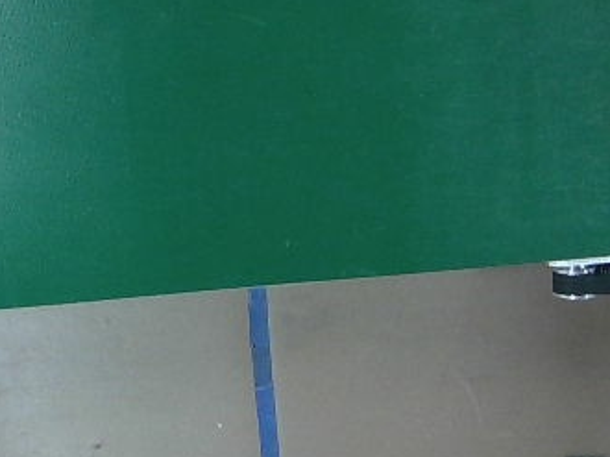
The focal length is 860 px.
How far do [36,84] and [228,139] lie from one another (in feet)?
0.283

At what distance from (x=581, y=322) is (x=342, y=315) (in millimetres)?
128

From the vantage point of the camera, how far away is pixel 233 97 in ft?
1.205

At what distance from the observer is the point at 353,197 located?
1.247 feet

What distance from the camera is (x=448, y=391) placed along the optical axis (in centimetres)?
48.1

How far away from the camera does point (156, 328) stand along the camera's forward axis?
0.460m

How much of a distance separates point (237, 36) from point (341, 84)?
49mm

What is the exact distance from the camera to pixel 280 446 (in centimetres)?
47.9

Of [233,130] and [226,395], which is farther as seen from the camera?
[226,395]

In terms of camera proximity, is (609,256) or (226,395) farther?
(226,395)

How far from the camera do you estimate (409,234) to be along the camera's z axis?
38.5 cm

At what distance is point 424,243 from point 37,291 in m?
0.172

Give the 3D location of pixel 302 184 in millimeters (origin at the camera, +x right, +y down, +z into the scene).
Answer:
(-1, -19, 377)

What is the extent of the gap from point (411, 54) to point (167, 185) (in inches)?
4.71

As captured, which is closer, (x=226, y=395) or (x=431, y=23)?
(x=431, y=23)

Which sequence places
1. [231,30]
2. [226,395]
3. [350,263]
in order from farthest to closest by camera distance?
[226,395] → [350,263] → [231,30]

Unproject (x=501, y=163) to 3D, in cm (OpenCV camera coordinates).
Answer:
(8.6, -2.9, 38.4)

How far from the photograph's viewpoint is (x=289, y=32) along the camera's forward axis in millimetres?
364

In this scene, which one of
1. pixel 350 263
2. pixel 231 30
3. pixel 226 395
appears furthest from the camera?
pixel 226 395

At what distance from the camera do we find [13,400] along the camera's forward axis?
46.1 centimetres

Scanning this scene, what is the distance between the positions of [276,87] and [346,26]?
4.0cm

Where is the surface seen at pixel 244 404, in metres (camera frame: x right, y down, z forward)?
(-0.033, 0.095, 0.473)

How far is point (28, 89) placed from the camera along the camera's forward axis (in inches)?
14.11
